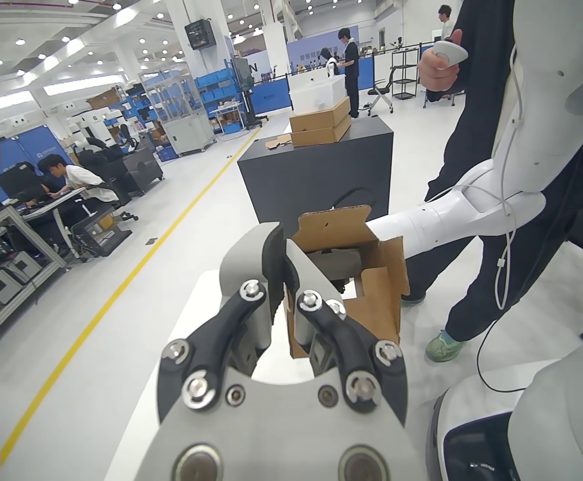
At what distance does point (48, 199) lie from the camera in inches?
87.42

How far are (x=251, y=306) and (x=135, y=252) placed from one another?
2830 mm

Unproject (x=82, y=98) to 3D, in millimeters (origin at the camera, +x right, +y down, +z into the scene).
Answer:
(-5239, -3757, 5156)

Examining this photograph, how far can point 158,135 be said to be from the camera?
5140mm

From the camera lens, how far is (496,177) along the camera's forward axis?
1.064ft

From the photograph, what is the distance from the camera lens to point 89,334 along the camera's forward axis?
1.59 meters

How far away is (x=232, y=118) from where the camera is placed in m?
5.63

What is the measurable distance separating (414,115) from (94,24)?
24.375ft

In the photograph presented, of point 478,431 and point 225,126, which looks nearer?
point 478,431

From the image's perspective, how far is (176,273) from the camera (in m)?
1.92

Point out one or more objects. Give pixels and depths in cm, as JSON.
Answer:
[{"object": "black pedestal", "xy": [319, 182], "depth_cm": 107.3}]

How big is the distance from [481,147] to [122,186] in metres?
4.50

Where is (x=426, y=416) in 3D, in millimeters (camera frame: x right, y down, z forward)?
(592, 724, 854)

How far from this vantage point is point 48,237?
232.1 cm

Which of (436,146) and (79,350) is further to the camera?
(436,146)

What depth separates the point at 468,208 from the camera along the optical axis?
1.153 ft

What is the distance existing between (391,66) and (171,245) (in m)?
5.64

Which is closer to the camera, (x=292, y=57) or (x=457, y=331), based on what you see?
(x=457, y=331)
